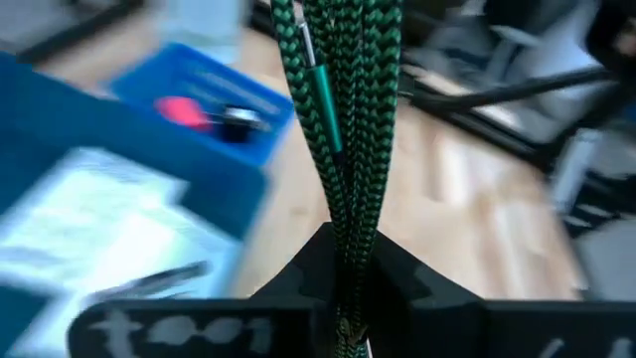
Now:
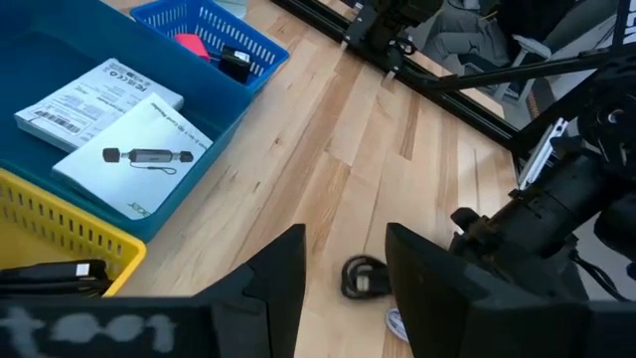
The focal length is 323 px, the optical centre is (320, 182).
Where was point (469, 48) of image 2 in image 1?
[452, 42]
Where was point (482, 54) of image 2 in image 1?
[465, 48]
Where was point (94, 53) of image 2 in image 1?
[64, 142]
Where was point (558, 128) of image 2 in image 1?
[584, 139]
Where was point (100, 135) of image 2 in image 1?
[91, 273]
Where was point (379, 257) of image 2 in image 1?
hidden
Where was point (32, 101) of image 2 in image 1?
out of view
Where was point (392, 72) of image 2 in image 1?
[400, 97]
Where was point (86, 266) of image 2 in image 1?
out of view
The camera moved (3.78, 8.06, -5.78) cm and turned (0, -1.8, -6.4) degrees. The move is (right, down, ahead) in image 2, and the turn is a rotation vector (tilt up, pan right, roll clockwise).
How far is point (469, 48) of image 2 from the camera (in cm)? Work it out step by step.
In image 1: (452, 42)
Lens distortion: small
With the camera's turn undone = (452, 42) rotated by (0, 1.8, 6.4) degrees = (479, 56)
Disparity in x = 479 - 469 = 10 px
Pixels from centre = 479 - 320 = 159 px
Depth = (focal length * move right - pixels from centre * move ahead) / disparity = (323 * 3.78 - 159 * (-5.78)) / 10 = (1220.94 - (-919.02)) / 10 = 2139.96 / 10 = 214.0 cm
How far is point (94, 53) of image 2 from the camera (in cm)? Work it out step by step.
In image 1: (64, 142)
Lens distortion: small
With the camera's turn undone = (64, 142) rotated by (0, 1.8, 6.4) degrees = (86, 116)
Disparity in y = 116 - 53 = 63 px
Pixels from centre = 116 - 182 = -66 px
Depth = (focal length * move down - pixels from centre * move ahead) / disparity = (323 * 8.06 - (-66) * (-5.78)) / 63 = (2603.38 - 381.48) / 63 = 2221.9 / 63 = 35.3 cm
